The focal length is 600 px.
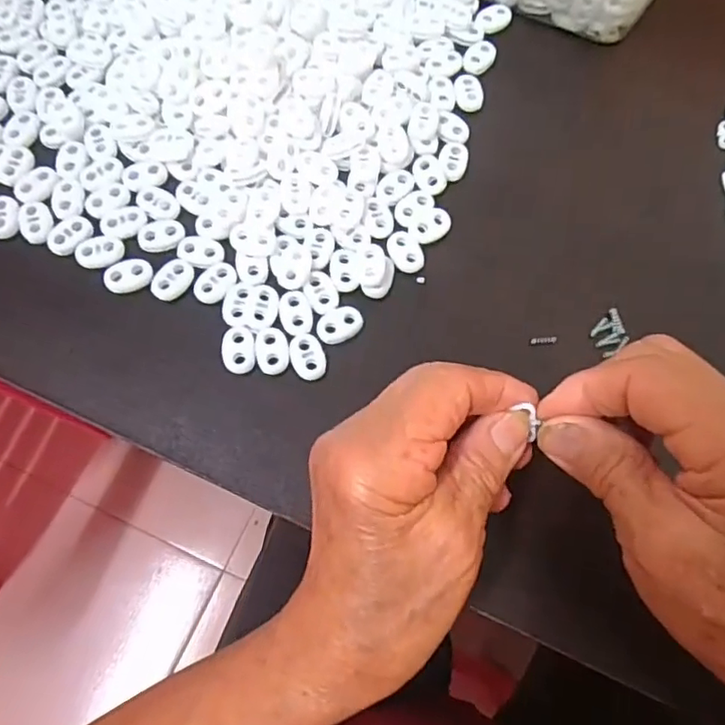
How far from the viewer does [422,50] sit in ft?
1.105

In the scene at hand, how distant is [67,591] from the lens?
1.051 m

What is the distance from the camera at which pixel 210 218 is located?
0.298 meters

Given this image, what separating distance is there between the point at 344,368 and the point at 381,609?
0.421ft

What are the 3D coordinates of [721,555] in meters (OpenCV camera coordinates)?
(0.101, 0.054, 0.169)

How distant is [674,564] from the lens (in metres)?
0.175

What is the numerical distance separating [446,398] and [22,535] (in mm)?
1047

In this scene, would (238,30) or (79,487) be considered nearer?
(238,30)

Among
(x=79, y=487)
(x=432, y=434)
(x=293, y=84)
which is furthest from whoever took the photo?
(x=79, y=487)

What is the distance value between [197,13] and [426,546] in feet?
0.976

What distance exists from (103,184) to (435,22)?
0.205m

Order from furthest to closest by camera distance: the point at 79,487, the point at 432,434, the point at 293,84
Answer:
the point at 79,487
the point at 293,84
the point at 432,434

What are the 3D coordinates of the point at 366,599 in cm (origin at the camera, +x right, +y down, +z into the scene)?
(0.1, 7.1, 17.9)

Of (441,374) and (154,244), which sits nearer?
(441,374)

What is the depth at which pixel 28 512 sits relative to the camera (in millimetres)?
1007

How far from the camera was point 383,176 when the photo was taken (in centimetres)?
31.2

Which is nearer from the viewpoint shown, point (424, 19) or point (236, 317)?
point (236, 317)

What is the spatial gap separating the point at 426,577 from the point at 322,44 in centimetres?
27.5

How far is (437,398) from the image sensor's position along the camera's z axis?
0.189 m

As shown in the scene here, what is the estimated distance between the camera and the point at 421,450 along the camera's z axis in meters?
0.180

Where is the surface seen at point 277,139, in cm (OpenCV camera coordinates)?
(-4.4, -11.4, 30.7)

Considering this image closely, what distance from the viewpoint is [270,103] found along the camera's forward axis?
1.010ft

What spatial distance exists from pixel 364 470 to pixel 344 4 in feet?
0.915
